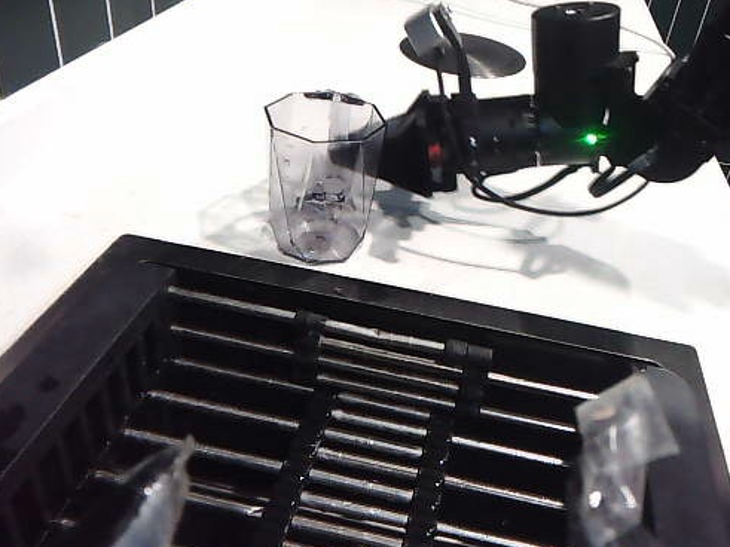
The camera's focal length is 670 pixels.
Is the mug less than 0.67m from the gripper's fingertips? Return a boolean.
True
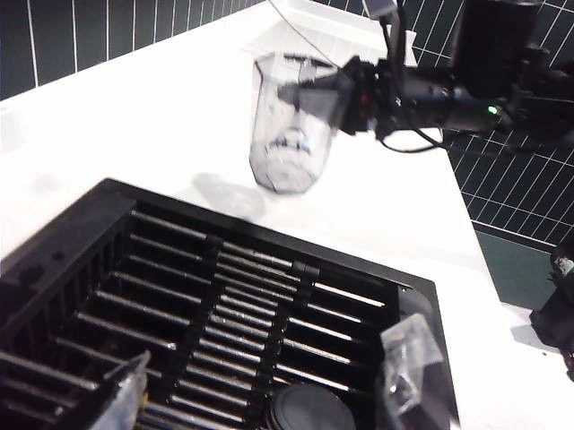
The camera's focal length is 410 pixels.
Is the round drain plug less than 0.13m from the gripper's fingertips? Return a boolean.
False
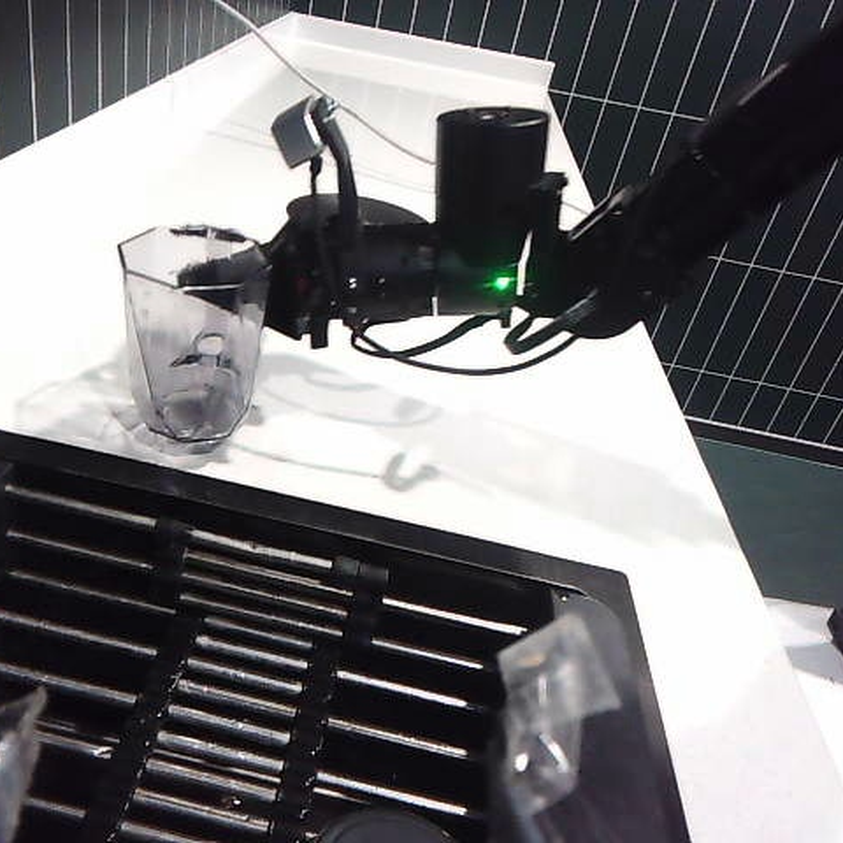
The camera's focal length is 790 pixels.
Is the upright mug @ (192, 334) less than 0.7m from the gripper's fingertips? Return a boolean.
True
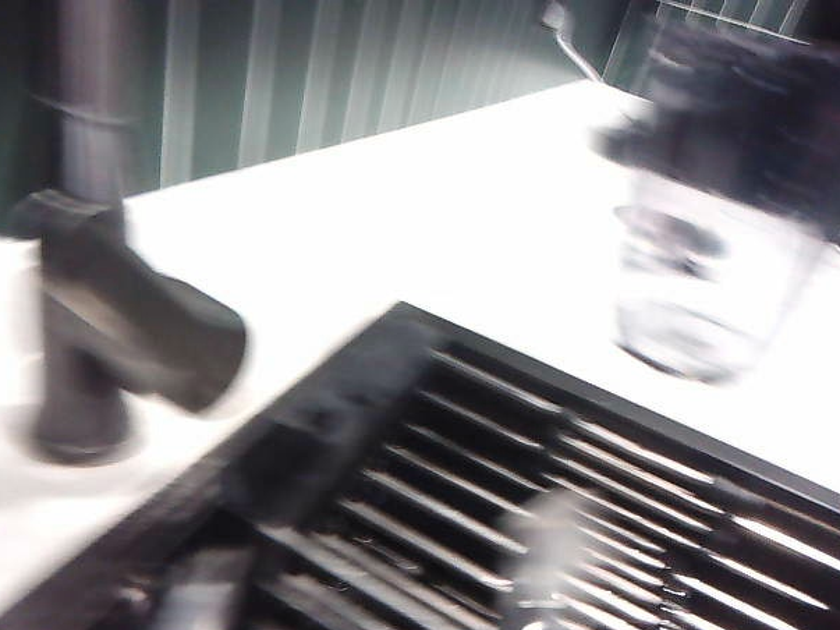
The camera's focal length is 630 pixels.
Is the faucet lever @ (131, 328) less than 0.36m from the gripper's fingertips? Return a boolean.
True
